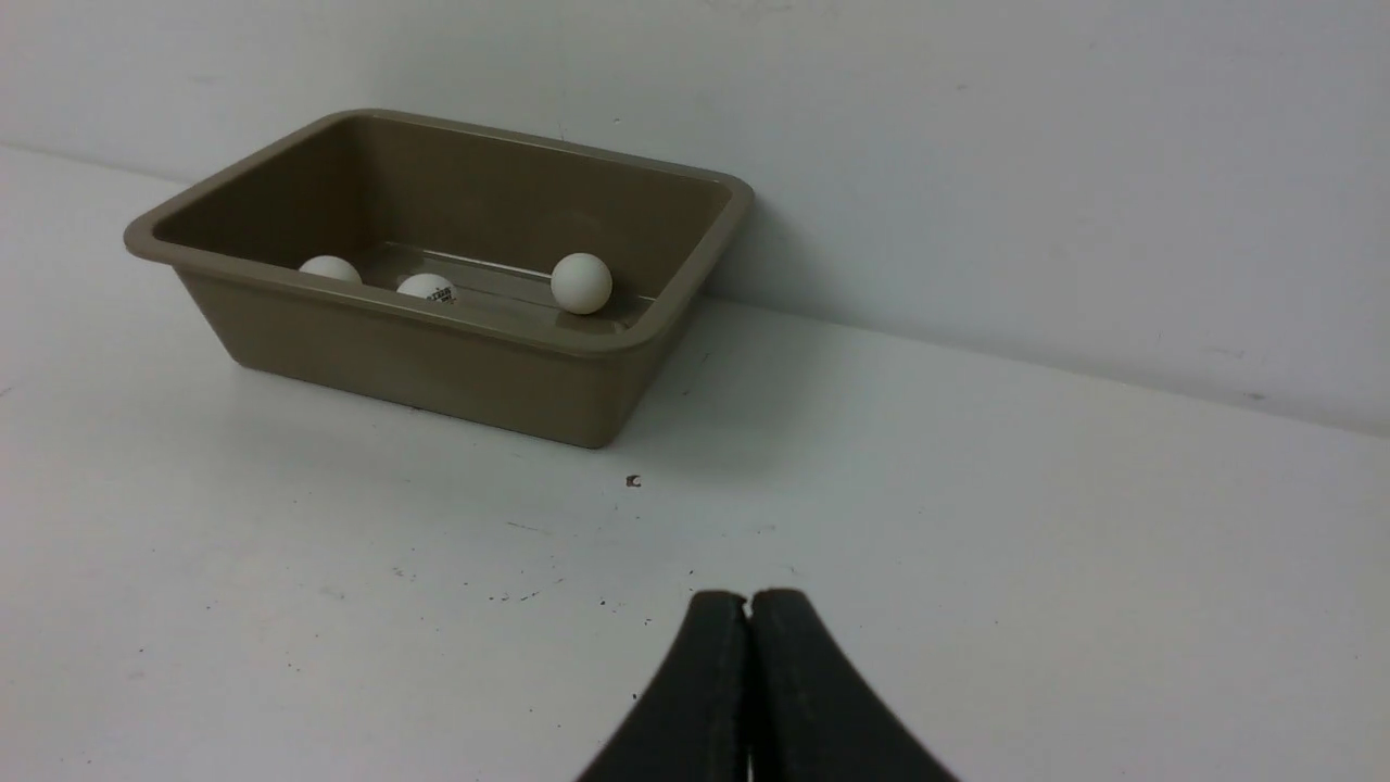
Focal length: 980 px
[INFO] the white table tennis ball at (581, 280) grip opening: 39 mm
